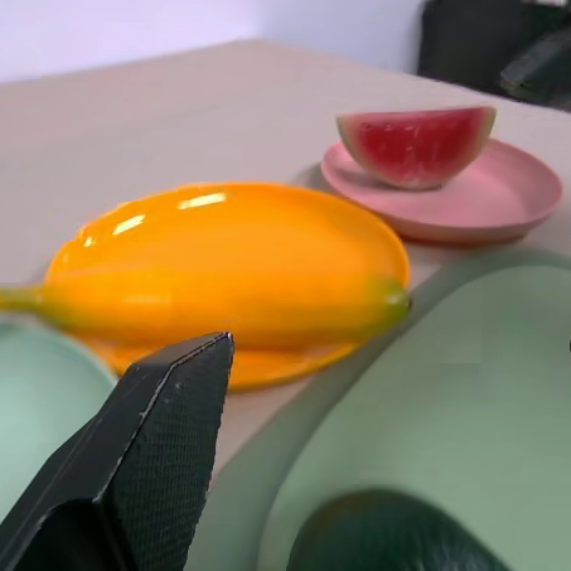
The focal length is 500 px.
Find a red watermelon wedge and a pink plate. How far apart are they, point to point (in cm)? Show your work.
Red watermelon wedge: at (415, 143), depth ≈ 37.8 cm
Pink plate: at (459, 197), depth ≈ 40.4 cm
Gap in the image plane ≈ 5.3 cm
Depth gap = 40.4 - 37.8 = 2.6 cm
Total distance = sqrt(gap in the image plane^2 + depth gap^2) = sqrt(5.3^2 + 2.6^2) = 5.9 cm
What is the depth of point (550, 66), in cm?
22.8
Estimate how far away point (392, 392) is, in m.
0.227
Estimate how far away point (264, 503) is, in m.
0.179
